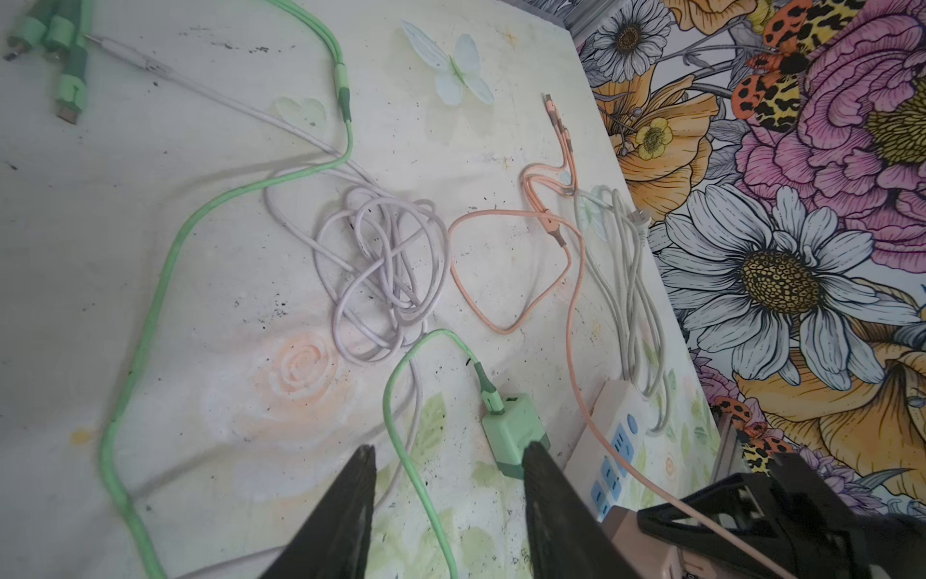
If the gripper's fingertips can go 730 mm, is the white power strip close enough to reach in a straight line? Format: JSON
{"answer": true}

what side of the gripper is the teal plug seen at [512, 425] on, horizontally speaking, in this image? Format: JSON
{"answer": "right"}

